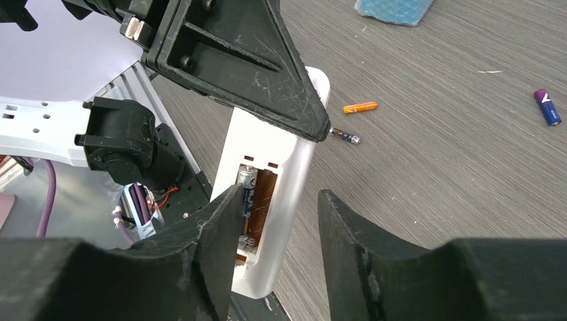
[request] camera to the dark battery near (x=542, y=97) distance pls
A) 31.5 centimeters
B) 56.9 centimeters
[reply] A) 31.5 centimeters
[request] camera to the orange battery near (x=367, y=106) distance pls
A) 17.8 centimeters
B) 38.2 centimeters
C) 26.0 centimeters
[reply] B) 38.2 centimeters
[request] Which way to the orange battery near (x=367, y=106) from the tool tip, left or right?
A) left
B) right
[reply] B) right
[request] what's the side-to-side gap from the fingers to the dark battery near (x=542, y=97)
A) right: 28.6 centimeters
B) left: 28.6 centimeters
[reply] A) right: 28.6 centimeters
